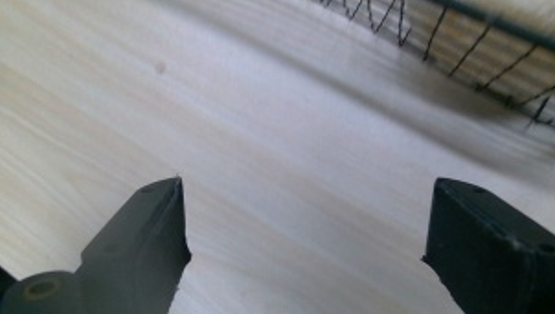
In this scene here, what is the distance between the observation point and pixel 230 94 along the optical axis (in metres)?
0.20

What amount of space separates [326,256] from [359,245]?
0.053 feet

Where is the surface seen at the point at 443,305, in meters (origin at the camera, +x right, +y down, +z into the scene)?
(0.073, 0.065, 0.171)

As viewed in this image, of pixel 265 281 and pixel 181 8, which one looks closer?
pixel 265 281

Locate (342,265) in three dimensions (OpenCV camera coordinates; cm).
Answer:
(3.0, 5.0, 18.3)

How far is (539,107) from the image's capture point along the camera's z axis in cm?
16.7

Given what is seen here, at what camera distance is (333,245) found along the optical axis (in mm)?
185

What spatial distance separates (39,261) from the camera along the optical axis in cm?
22.8

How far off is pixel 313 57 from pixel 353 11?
28 mm

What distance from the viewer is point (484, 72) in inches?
6.60

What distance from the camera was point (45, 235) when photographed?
22.8 cm

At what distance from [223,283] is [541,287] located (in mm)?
156

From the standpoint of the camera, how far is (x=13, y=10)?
24.5 centimetres

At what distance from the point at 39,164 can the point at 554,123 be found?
0.865 ft

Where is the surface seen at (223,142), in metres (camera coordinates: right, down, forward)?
(-0.027, -0.007, 0.203)

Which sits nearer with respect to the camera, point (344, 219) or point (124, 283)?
point (124, 283)

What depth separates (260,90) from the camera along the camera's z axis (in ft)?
0.66

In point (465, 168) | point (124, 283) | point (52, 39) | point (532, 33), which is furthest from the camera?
point (52, 39)

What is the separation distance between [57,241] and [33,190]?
0.04 meters

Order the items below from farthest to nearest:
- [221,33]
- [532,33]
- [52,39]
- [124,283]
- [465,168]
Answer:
[52,39] > [221,33] > [465,168] > [532,33] > [124,283]

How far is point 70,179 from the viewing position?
0.23m

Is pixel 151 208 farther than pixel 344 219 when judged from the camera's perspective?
No

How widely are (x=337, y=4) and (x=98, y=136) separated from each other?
0.14m
